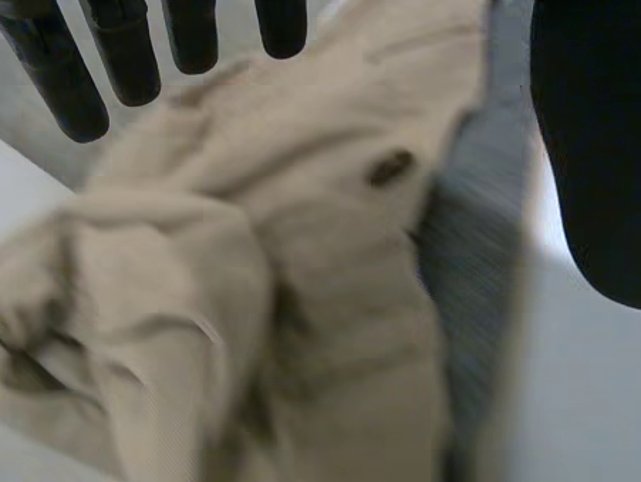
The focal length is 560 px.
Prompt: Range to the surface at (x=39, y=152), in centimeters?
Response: 49.2

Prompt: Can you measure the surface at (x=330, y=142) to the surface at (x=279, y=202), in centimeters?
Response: 3.9

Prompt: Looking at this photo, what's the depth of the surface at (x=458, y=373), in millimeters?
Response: 148

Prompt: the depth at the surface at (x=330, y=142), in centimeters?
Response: 26.0

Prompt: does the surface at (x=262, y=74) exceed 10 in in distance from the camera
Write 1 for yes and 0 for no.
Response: 1

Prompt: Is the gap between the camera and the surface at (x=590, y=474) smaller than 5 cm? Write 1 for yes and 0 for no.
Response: 0

